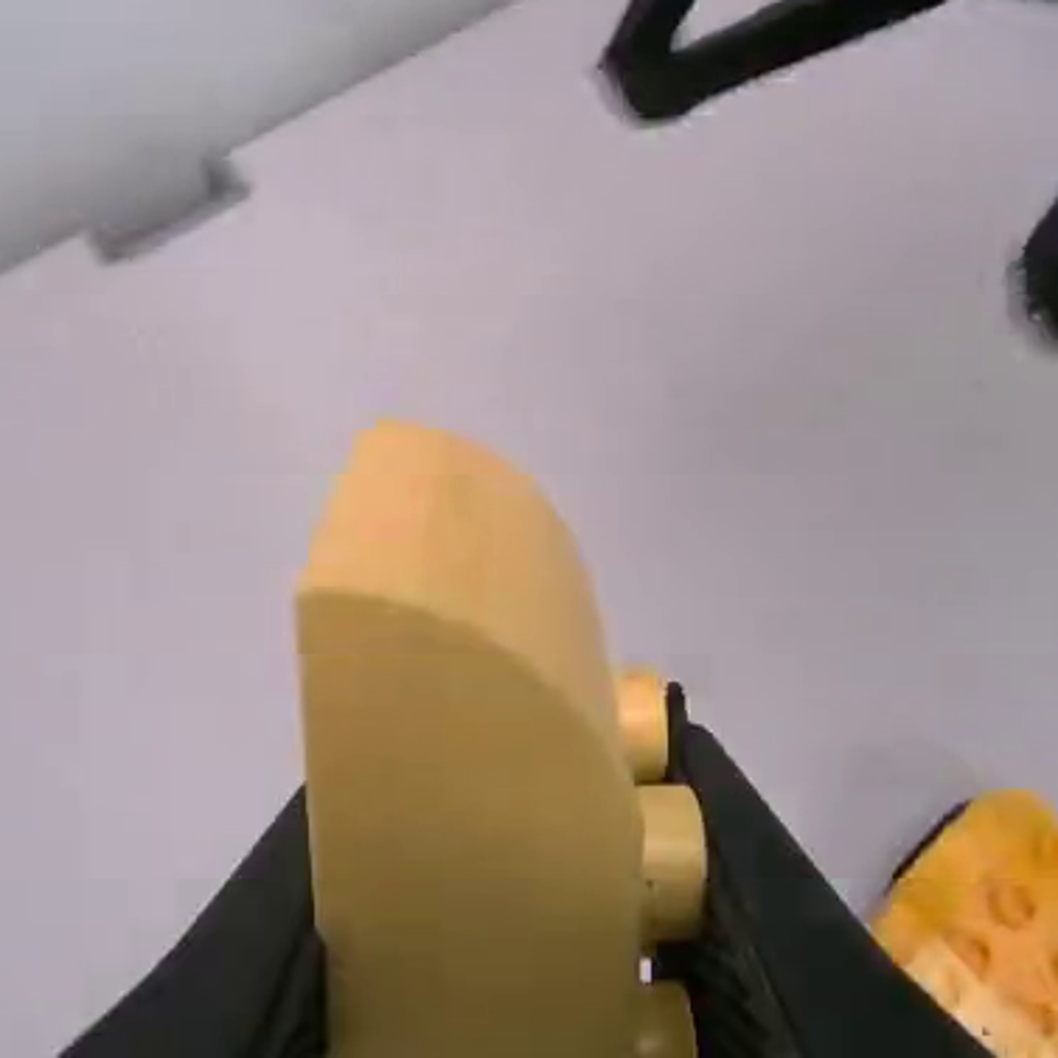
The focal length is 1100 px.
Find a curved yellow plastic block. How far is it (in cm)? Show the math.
Location: (472, 798)
Endpoints: (308, 752), (619, 734)
Apparent span = sqrt((619 - 308)^2 + (752 - 734)^2) = 312 px
True span ≈ 1.8 cm
Distance from the camera = focal length * true span / apparent span = 1100 * 1.8 / 312 = 6.3 cm
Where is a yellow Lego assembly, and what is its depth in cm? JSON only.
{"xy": [1014, 924], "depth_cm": 22.8}
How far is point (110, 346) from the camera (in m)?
0.404
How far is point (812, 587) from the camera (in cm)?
31.7
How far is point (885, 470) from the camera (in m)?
0.341
